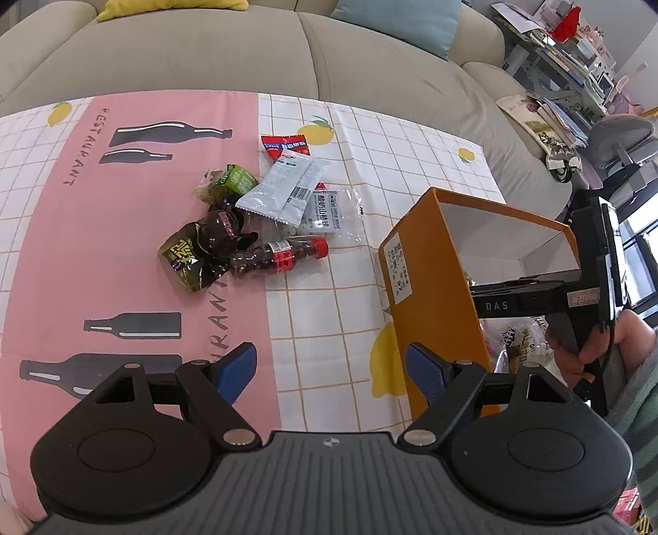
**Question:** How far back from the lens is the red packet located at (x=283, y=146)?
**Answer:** 378 millimeters

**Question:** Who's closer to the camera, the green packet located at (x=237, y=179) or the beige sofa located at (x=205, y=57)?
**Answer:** The green packet

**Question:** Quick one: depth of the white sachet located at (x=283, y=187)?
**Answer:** 305 millimeters

